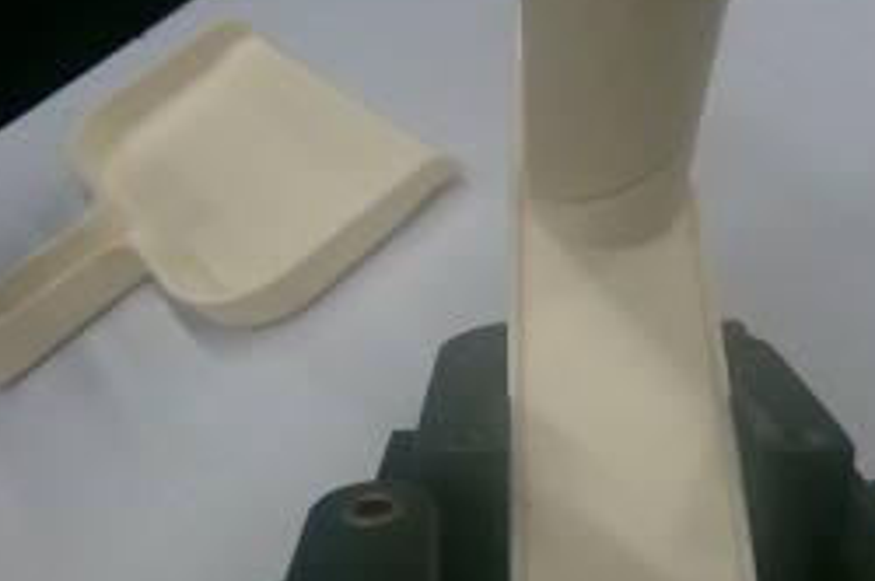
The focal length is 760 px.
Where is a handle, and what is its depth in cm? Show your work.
Position in the image: (22, 316)
Opposite edges: (12, 271), (61, 340)
Size in pixels = √((61 − 12)² + (340 − 271)²) = 85 px
True size ≈ 3.1 cm
Distance = focal length × true size / size in pixels = 760 × 3.1 / 85 = 27.7 cm
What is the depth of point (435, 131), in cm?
29.3
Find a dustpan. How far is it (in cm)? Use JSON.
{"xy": [253, 180], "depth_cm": 30.4}
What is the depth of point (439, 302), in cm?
24.5
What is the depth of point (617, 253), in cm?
9.8
